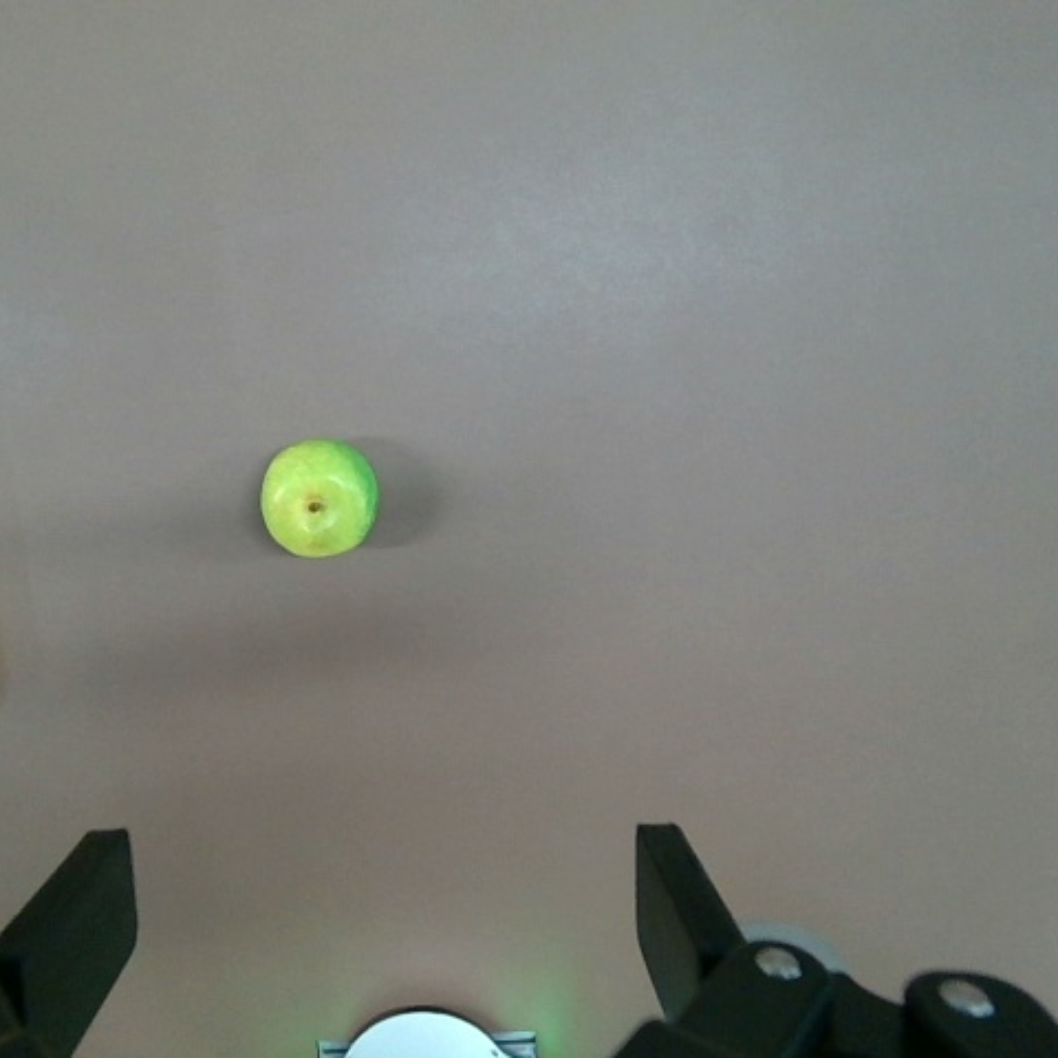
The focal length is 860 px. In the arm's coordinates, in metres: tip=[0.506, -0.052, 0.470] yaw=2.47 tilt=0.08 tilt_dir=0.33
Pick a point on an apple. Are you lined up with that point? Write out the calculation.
Apple: at (318, 499)
Where the gripper would land: (449, 493)
Gap right in the picture ≈ -0.086 m
Gap up in the picture ≈ 0.006 m
Picture right, in the arm's axes = (cos(yaw), sin(yaw)) = (cos(2.47), sin(2.47)) = (-0.783, 0.622)
Picture up, in the arm's axes = (-sin(yaw), cos(yaw)) = (-0.622, -0.783)
Move = gap right × picture right + gap up × picture up = -0.086 × (-0.783, 0.622) + 0.006 × (-0.622, -0.783) = (0.064, -0.058) m
Target = tip + move = (0.506, -0.052) + (0.064, -0.058) = (0.570, -0.110) m
Length of the move = √(0.064² + (-0.058)²) = 0.086 m
Lined up (within 0.02 m)? 0.086 ≥ 0.02, so no
